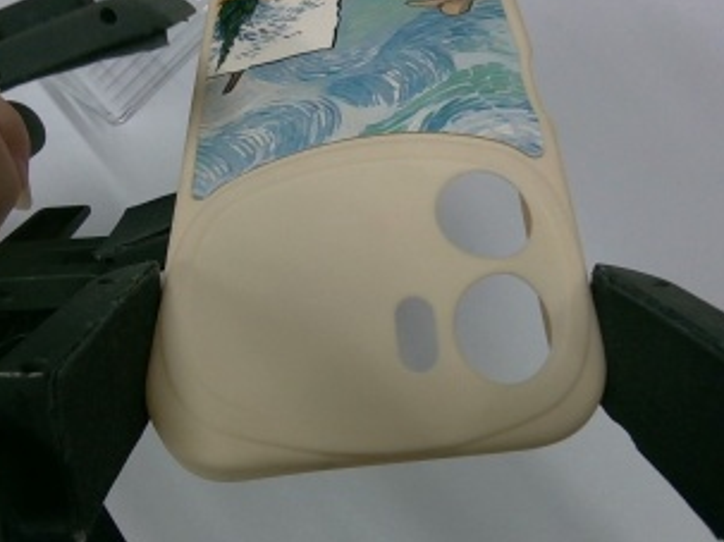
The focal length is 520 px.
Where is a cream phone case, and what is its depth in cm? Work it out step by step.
Position in the image: (366, 99)
Endpoints: (175, 225), (574, 225)
Size in the image = 574 - 175 = 399 px
Actual size ≈ 6.8 cm
Distance from the camera = focal length × actual size / size in the image = 520 × 6.8 / 399 = 8.9 cm
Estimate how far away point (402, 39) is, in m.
0.10
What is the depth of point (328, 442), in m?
0.08
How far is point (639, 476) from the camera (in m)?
0.22
